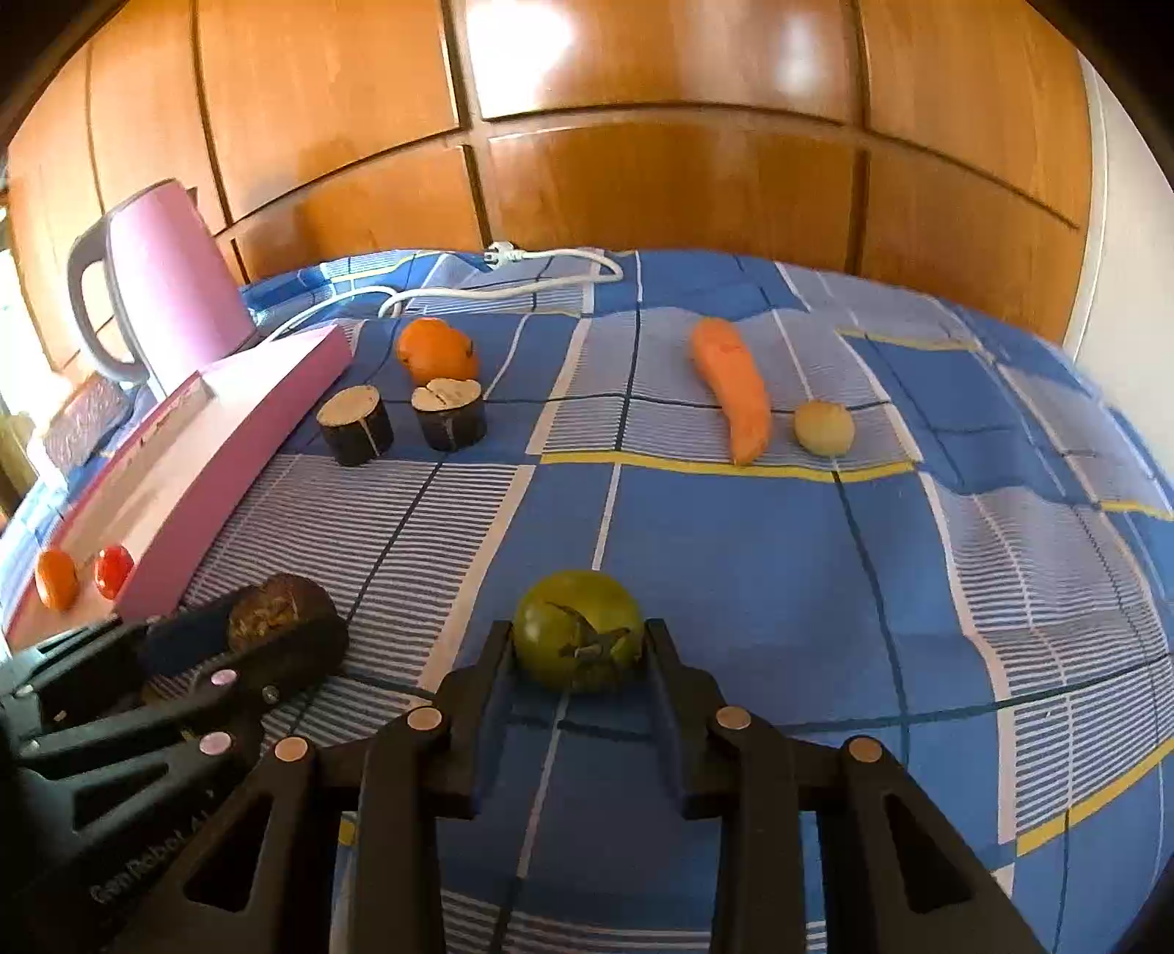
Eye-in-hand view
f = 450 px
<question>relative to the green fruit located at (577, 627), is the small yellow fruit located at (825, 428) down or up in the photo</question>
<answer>up</answer>
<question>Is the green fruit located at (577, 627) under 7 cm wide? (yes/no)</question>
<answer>yes</answer>
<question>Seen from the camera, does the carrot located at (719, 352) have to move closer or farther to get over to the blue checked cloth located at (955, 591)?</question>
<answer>closer</answer>
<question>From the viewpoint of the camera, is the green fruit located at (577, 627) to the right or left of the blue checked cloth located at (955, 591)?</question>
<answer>left</answer>
